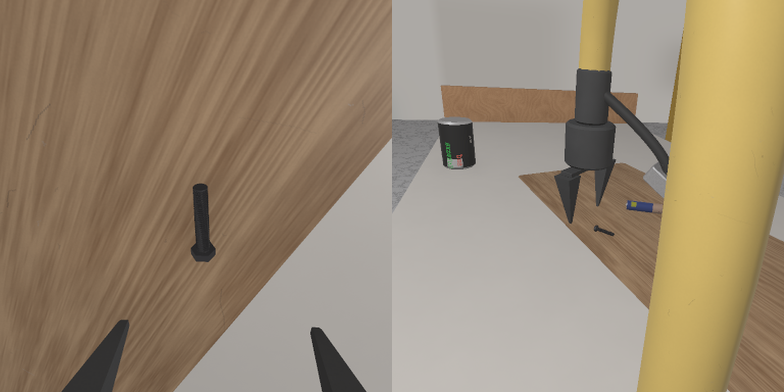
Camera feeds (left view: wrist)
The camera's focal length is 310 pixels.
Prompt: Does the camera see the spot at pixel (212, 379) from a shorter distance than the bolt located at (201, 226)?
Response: no

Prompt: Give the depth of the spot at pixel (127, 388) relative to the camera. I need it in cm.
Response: 21.2 centimetres

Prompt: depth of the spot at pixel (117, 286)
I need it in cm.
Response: 15.9 centimetres

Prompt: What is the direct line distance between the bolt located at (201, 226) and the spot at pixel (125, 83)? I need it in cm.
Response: 5.9 centimetres

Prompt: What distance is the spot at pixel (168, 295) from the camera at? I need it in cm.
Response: 15.9 centimetres

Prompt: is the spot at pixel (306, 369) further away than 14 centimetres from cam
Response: yes

